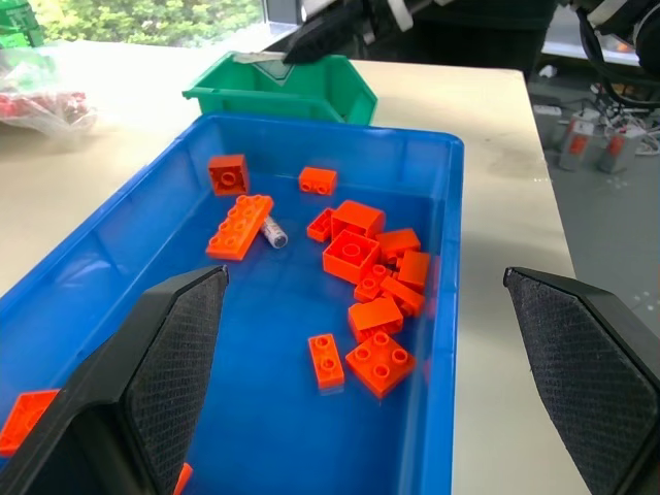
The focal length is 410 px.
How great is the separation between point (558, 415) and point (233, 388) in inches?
6.95

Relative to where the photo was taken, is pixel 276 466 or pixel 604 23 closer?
pixel 276 466

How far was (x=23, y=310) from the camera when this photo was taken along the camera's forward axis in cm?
20.1

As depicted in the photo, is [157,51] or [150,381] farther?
[157,51]

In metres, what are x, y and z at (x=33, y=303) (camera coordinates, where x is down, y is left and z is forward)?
(0.027, 0.153, 0.206)

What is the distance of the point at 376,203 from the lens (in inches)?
13.48

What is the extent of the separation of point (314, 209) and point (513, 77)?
0.468 meters

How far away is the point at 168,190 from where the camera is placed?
11.94 inches

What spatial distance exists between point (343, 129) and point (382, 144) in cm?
3.4

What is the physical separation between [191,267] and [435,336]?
181mm

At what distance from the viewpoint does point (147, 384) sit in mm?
60

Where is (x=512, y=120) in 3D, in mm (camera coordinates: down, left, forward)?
(-161, -223, 493)

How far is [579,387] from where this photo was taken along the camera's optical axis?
0.071 m

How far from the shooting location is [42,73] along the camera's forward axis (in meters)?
0.436

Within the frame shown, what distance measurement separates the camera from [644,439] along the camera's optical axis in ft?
0.185

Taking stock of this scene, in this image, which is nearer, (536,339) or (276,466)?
(536,339)

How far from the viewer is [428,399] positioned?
162 millimetres

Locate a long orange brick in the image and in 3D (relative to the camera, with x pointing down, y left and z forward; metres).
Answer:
(239,226), at (-0.018, 0.066, 0.295)
